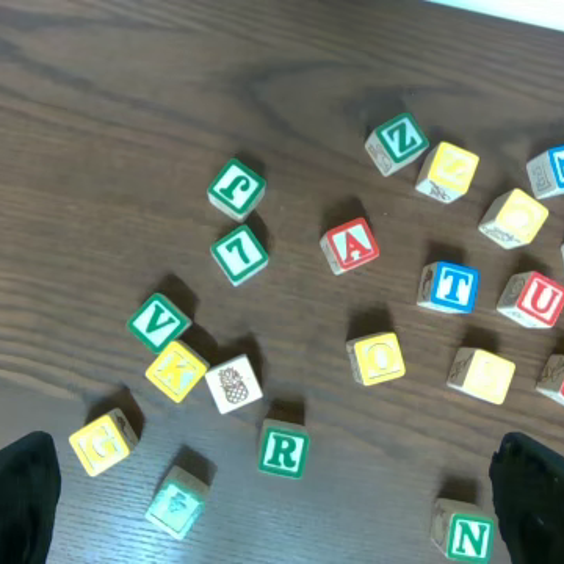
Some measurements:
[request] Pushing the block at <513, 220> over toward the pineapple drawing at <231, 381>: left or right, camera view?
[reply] left
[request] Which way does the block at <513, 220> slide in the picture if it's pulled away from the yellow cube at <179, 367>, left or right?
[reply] right
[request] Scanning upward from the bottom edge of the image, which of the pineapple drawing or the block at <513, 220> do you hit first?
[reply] the pineapple drawing
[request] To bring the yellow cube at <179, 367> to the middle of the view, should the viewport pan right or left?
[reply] left
